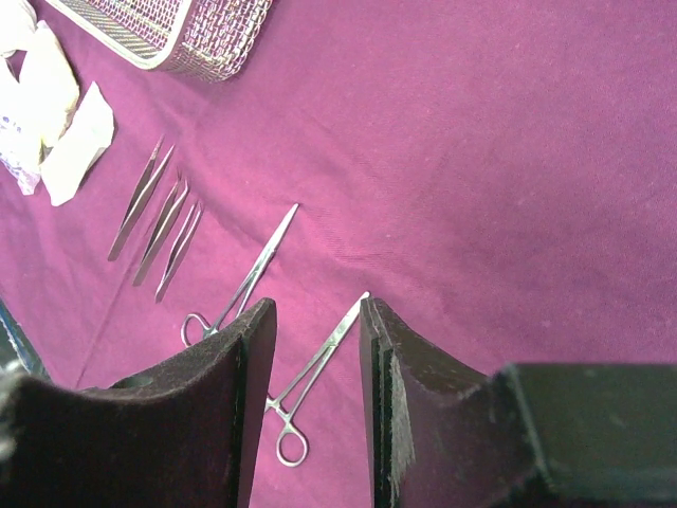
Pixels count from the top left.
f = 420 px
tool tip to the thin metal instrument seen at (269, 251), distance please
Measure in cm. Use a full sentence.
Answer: From the fingertips, the distance to the thin metal instrument seen at (269, 251) comes to 15.3cm.
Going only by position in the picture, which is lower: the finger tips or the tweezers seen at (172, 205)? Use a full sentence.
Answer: The finger tips are lower in the picture.
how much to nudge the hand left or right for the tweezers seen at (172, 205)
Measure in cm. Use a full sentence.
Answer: For the fingers to line up with the tweezers seen at (172, 205), the hand should shift 12.7cm to the left.
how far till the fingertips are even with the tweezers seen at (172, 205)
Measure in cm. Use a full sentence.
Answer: Moving straight along its axis, the tool tip reaches the level of the tweezers seen at (172, 205) after 17.3cm.
